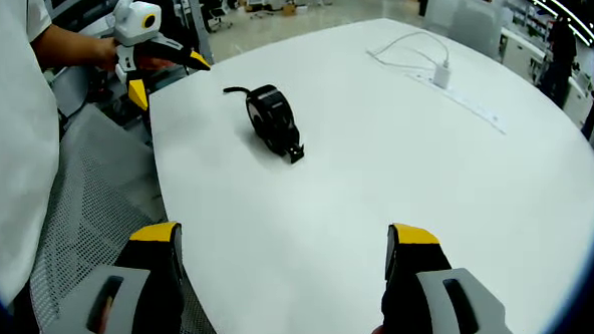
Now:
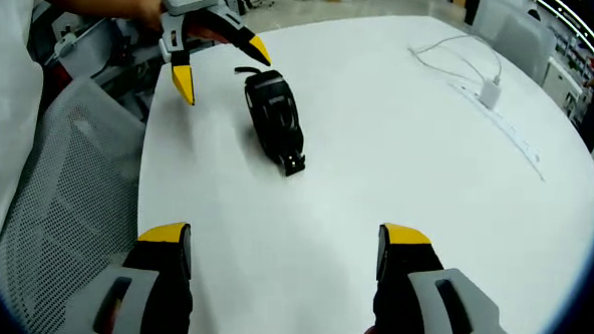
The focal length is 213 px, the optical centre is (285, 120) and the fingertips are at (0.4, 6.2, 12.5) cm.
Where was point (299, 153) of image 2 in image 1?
[298, 145]
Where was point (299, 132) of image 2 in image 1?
[295, 129]
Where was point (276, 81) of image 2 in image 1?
[274, 92]
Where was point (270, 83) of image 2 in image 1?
[270, 94]
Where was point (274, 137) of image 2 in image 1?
[278, 135]
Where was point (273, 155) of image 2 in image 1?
[277, 149]
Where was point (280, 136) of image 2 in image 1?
[282, 134]
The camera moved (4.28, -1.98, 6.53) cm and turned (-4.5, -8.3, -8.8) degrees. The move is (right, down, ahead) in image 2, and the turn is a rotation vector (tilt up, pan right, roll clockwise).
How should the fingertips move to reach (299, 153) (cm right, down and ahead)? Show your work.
Match in image 1: (298, 145)
Lens distortion: small
Without the rotation = (298, 145) rotated by (4.5, 8.3, 8.8) degrees = (326, 133)
Disparity in x = 326 − 299 = 27 px
Pixels from centre = 326 − 285 = 41 px
Depth = (focal length × move right − pixels from centre × move ahead) ÷ disparity = (213 × 4.28 − 41 × 6.53) ÷ 27 = (911.64 − 267.73) ÷ 27 = 643.91 ÷ 27 = 23.8 cm
Right of the camera = (x − centre x) × depth ÷ focal length = (299 − 285) × 23.8 ÷ 213 = 1.6 cm
Down from the camera = (y − centre y) × depth ÷ focal length = (153 − 120) × 23.8 ÷ 213 = 3.7 cm
Offset = (right, down, depth) − fingertips = (1.6, 3.7, 23.8) − (0.4, 6.2, 12.5) = (1.2, -2.5, 11.3) cm
Between the fingers? no
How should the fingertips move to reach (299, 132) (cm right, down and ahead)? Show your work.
Match in image 1: (295, 129)
Lens distortion: small
Without the rotation = (295, 129) rotated by (4.5, 8.3, 8.8) degrees = (326, 116)
Disparity in x = 326 − 299 = 27 px
Pixels from centre = 326 − 285 = 41 px
Depth = (focal length × move right − pixels from centre × move ahead) ÷ disparity = (213 × 4.28 − 41 × 6.53) ÷ 27 = (911.64 − 267.73) ÷ 27 = 643.91 ÷ 27 = 23.8 cm
Right of the camera = (x − centre x) × depth ÷ focal length = (299 − 285) × 23.8 ÷ 213 = 1.6 cm
Down from the camera = (y − centre y) × depth ÷ focal length = (132 − 120) × 23.8 ÷ 213 = 1.3 cm
Offset = (right, down, depth) − fingertips = (1.6, 1.3, 23.8) − (0.4, 6.2, 12.5) = (1.2, -4.9, 11.3) cm
Between the fingers? no
